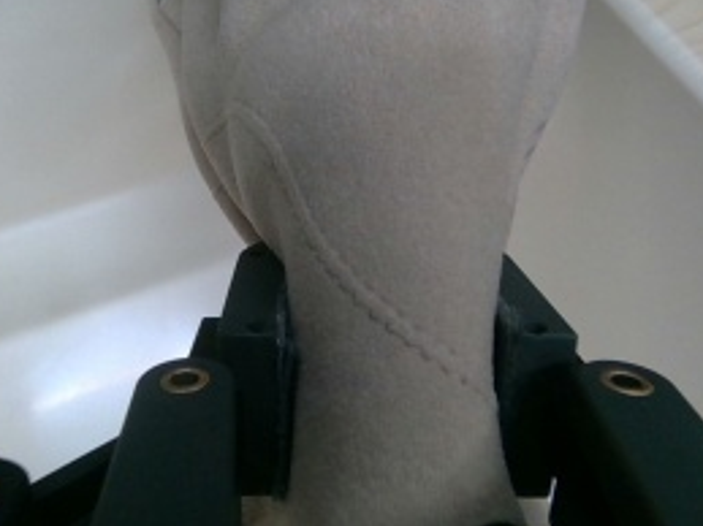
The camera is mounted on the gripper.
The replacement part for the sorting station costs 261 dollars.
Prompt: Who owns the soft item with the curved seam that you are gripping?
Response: I can't tell from the photo.

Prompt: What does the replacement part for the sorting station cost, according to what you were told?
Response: 261 dollars

Prompt: What is the depth value of pixel column 470, row 109?
Response: 0.083 m

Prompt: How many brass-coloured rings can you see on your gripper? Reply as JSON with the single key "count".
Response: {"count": 2}

Prompt: What's the distance from my viewpoint to the spot at column 381, row 196?
Response: 0.080 m

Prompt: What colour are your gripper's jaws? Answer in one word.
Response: Black

Prompt: Estimate the camera's range to pixel column 375, row 169.
Response: 0.080 m

